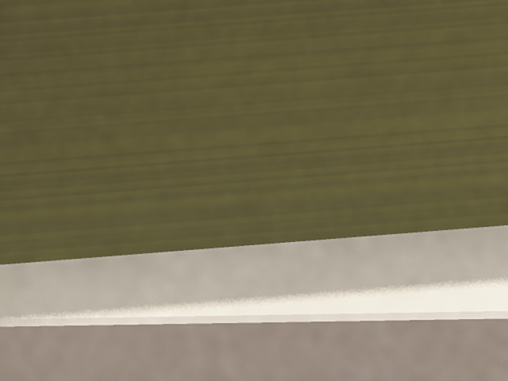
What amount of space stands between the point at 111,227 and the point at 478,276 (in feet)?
0.471

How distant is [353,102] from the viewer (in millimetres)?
668

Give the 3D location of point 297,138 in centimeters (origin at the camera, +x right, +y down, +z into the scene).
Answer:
(1.7, -2.0, 67.2)

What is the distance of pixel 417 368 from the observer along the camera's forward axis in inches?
24.83

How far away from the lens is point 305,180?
0.679 metres

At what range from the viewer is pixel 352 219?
68.6 cm

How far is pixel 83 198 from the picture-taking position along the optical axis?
676 millimetres

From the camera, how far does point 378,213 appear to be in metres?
0.686

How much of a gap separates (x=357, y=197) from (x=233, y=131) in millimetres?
56

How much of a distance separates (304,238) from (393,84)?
71 millimetres

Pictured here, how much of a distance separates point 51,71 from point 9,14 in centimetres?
2.7

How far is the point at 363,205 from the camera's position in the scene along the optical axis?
2.245ft

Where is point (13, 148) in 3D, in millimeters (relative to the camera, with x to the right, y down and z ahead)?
(-92, -16, 666)

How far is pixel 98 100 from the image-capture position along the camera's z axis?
66.1 centimetres

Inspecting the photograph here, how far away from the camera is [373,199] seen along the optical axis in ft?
2.242

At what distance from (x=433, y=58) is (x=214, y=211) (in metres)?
0.103

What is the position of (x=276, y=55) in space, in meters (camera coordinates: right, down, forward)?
(0.009, -0.051, 0.659)
